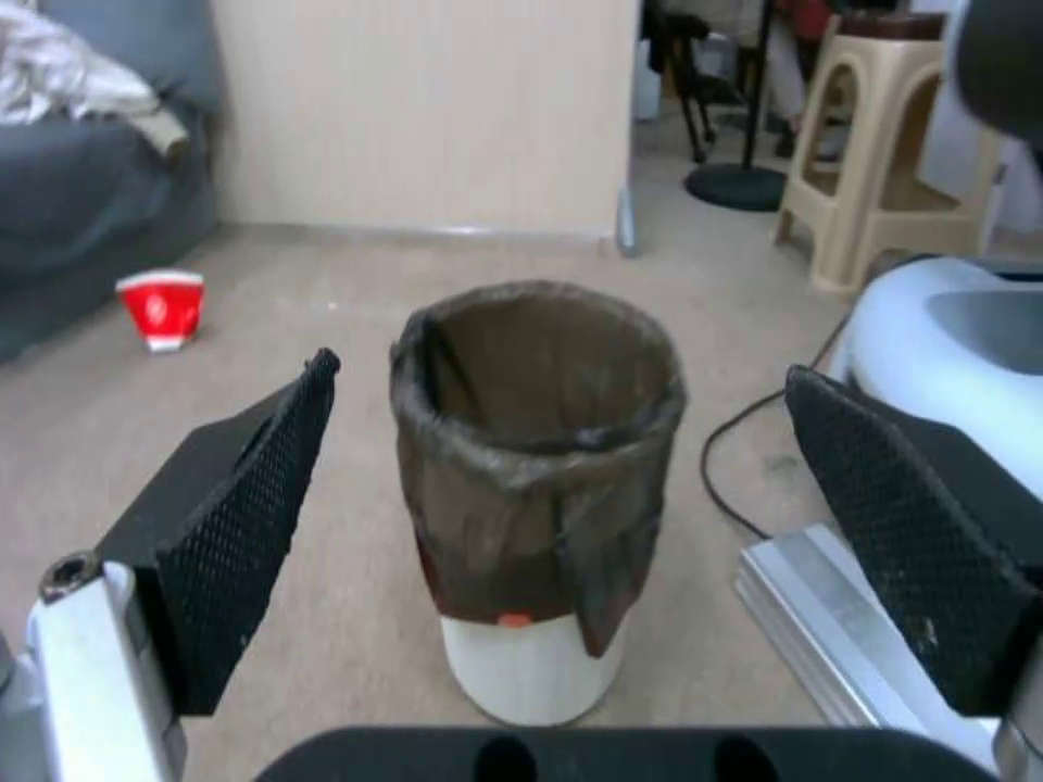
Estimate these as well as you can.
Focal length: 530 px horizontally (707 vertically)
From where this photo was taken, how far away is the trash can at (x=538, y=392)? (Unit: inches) 23.1 in.
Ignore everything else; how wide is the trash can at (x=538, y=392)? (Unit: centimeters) 20.3 cm.
